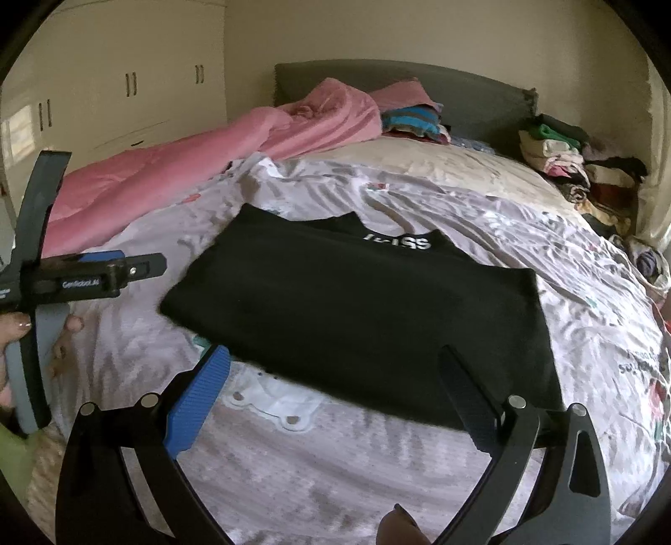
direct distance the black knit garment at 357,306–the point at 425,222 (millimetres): 249
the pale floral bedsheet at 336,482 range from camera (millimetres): 128
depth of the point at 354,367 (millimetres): 192
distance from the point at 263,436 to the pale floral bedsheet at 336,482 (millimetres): 61
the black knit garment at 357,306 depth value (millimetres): 238
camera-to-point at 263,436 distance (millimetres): 153
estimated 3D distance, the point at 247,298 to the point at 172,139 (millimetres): 2418
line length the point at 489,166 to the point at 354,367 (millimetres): 1200
